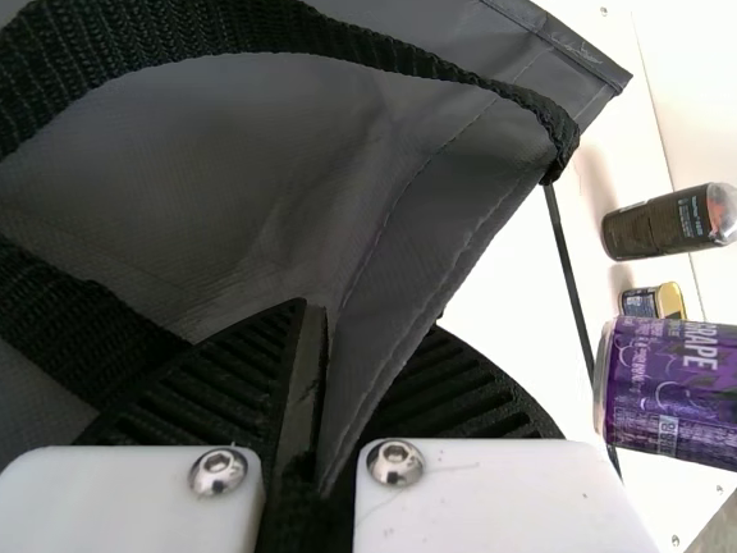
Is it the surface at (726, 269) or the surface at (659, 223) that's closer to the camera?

That would be the surface at (659, 223).

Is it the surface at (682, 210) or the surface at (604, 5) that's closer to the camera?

That would be the surface at (682, 210).

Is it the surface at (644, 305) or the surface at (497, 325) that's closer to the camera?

That would be the surface at (497, 325).

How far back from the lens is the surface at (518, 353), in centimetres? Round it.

It's about 47 centimeters away.

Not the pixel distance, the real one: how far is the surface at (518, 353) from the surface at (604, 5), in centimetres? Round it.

Roughly 52 centimeters.

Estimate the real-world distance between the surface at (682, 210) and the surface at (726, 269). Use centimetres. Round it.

Around 25 centimeters.

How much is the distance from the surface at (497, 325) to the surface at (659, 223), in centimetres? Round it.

Approximately 23 centimeters.

